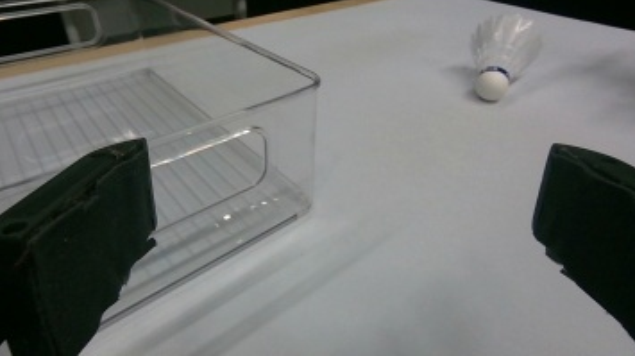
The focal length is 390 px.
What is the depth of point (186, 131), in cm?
13.7
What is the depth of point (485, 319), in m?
0.161
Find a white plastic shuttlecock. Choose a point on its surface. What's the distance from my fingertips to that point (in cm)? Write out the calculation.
Where the fingertips would meet: pixel (342, 163), depth ≈ 11.2 cm
White plastic shuttlecock: pixel (507, 40), depth ≈ 34.0 cm
Forward = object depth - fingertip depth = 34.0 - 11.2 = 22.8 cm
Right of the fingertips ≈ 16.7 cm
Down from the fingertips ≈ -9.5 cm
Straight-line distance = √(forward² + right² + down²) = √(22.8² + 16.7² + (-9.5)²) = 29.8 cm
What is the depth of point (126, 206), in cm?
7.9
